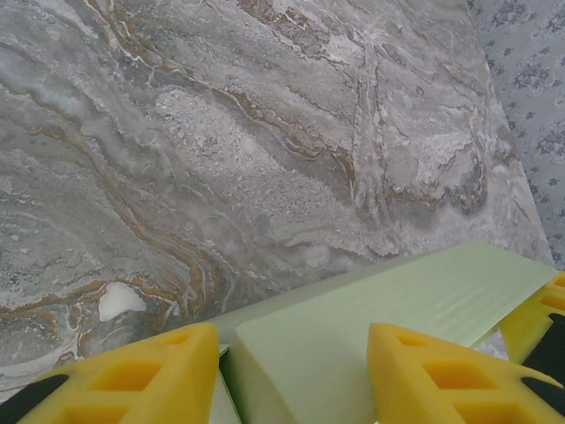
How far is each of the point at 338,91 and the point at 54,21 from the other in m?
0.21

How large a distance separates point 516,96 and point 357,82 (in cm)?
41.4

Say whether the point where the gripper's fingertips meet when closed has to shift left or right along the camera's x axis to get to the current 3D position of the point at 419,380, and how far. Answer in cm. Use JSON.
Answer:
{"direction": "right", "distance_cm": 2.3}

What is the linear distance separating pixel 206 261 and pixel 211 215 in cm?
2.8

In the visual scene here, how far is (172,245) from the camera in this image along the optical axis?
0.20m

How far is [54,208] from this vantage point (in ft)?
0.55

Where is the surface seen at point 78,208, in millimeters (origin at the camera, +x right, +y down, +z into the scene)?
(-104, -2, 172)

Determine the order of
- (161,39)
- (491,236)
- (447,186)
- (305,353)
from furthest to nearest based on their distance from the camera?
1. (491,236)
2. (447,186)
3. (161,39)
4. (305,353)

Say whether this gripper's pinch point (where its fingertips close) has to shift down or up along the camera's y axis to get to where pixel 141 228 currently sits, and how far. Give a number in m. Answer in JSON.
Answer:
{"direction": "up", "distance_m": 0.026}

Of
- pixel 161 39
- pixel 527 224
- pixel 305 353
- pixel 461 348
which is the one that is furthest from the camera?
pixel 527 224

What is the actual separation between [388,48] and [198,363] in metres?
0.40

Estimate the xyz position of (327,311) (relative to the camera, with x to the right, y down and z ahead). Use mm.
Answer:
(13, 32, 112)

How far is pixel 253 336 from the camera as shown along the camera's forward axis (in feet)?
0.32

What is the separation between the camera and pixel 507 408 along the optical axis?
57 mm

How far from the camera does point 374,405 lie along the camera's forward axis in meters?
0.09

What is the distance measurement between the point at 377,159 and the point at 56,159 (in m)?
0.25

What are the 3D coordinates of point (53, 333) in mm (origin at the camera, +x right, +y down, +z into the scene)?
(-105, 54, 154)

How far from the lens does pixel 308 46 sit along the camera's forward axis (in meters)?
0.30

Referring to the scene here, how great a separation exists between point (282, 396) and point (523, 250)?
19.42 inches

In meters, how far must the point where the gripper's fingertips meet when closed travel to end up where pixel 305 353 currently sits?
0.005

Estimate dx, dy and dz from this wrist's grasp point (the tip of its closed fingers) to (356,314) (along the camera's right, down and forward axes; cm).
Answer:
(2.2, -0.2, 2.1)

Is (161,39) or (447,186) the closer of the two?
(161,39)

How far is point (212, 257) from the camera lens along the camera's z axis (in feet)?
0.68

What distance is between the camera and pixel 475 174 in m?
0.43

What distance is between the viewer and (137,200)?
0.19m

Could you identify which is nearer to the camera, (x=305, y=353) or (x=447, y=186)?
(x=305, y=353)

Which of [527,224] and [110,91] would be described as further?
[527,224]
